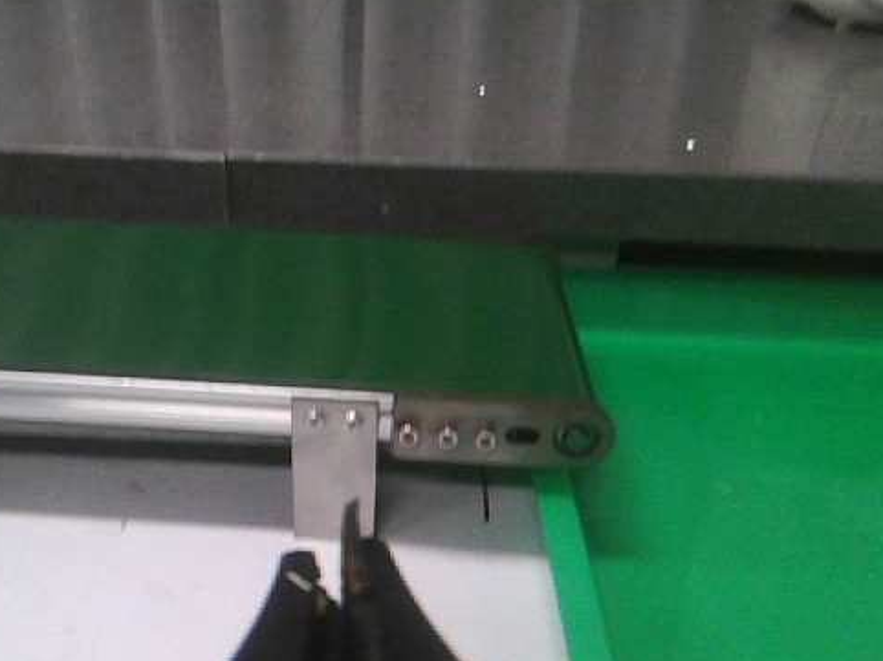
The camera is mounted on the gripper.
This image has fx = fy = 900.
Along the gripper's pointing direction, how far is the fingertip plane from the green tray at [731, 555]?

8.6 inches.

Estimate how far the green tray at [731, 555] sits to the left or right of the gripper tips.

6.3 inches right.

